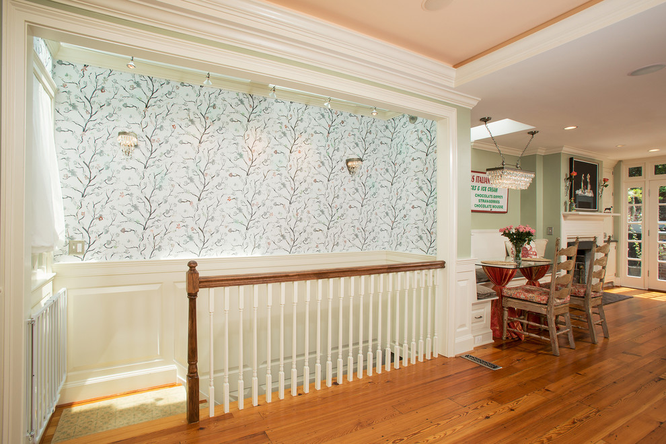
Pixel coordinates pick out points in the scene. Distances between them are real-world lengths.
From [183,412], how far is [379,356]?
1.61 meters

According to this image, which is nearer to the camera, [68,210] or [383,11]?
[383,11]

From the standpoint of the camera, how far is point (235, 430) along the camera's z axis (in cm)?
209

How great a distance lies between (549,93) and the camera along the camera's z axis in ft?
10.7

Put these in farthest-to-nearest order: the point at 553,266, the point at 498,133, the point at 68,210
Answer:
1. the point at 498,133
2. the point at 553,266
3. the point at 68,210

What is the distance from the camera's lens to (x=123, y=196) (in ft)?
9.78

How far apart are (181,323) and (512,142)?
17.2ft

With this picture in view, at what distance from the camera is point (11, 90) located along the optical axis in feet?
5.45

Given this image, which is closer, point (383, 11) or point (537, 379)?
point (383, 11)

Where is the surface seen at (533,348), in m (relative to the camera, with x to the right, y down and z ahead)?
(2.08, 1.31, 3.58)

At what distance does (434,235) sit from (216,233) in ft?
7.16

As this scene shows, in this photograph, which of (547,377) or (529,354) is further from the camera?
(529,354)

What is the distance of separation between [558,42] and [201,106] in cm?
294

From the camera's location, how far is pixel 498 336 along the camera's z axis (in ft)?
12.8

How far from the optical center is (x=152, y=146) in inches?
121

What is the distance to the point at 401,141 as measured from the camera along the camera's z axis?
4.05 meters

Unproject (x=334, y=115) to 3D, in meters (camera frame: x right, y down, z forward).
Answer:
(0.01, -1.25, 4.04)

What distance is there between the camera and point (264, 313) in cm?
348

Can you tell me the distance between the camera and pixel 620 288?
672cm

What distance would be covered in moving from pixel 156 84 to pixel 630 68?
12.9 feet

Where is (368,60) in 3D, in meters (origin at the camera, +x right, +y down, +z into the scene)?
(0.28, -1.25, 2.68)

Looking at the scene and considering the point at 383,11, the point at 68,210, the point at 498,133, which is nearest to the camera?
the point at 383,11

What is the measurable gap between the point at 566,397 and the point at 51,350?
363 centimetres
